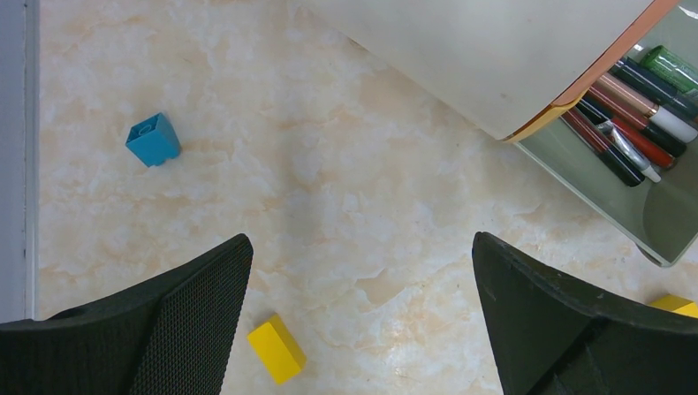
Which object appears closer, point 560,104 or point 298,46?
point 560,104

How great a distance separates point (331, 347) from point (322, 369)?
0.84 inches

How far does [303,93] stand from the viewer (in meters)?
0.35

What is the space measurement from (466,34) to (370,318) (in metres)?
0.25

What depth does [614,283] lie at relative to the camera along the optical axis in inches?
12.58

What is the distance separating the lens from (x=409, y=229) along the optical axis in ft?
1.11

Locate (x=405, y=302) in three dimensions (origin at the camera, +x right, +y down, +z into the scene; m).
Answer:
(0.050, 0.093, 0.337)

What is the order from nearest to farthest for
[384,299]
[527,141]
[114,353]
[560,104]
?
[114,353] < [560,104] < [527,141] < [384,299]

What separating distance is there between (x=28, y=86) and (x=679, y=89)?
63.2 centimetres

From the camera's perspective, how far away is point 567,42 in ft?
0.43

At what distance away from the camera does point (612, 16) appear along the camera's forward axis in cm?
12.0

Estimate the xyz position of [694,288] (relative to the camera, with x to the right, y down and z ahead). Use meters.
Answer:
(0.294, 0.078, 0.313)

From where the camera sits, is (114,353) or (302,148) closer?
(114,353)

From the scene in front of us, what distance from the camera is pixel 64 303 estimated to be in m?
0.37

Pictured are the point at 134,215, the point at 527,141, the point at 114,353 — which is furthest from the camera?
the point at 134,215

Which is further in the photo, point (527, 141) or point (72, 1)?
point (72, 1)

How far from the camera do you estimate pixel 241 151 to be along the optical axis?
354mm

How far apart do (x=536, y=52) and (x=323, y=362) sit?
300mm

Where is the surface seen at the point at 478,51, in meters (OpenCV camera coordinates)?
(0.056, -0.063, 0.161)

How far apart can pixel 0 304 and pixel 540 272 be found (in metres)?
0.51

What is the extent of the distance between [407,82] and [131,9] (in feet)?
0.90

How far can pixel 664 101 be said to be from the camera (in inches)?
11.62

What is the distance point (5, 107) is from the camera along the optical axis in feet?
1.35
